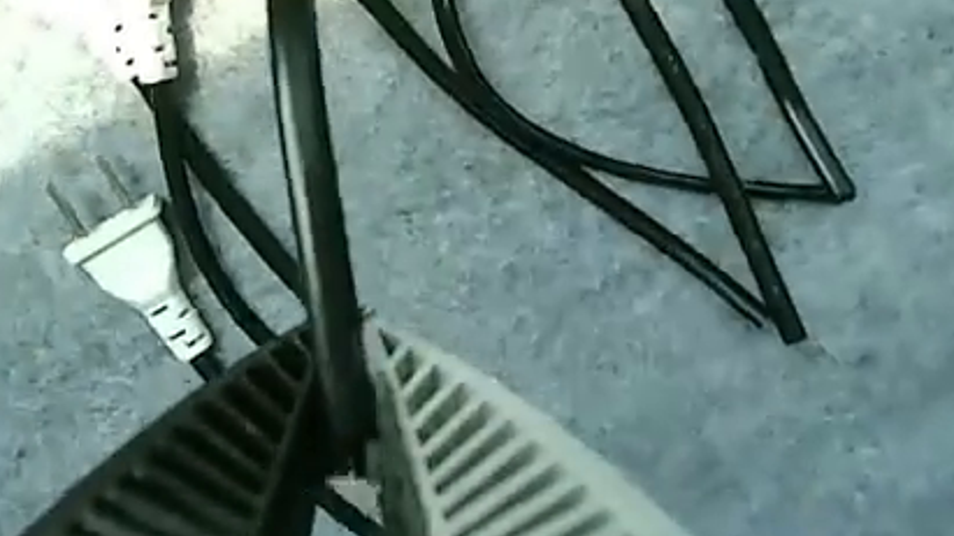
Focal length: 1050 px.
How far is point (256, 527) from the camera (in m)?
0.10
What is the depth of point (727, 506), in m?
0.25
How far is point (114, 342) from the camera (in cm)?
25.7
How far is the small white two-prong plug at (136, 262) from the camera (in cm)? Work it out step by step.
Physical span ≈ 2.0 cm
Opposite edges: (91, 280), (175, 248)
Span in pixels = √((175 - 91)² + (280 - 248)²) = 90 px
Depth = focal length · physical span / span in pixels = 1050 · 2.0 / 90 = 23.3 cm
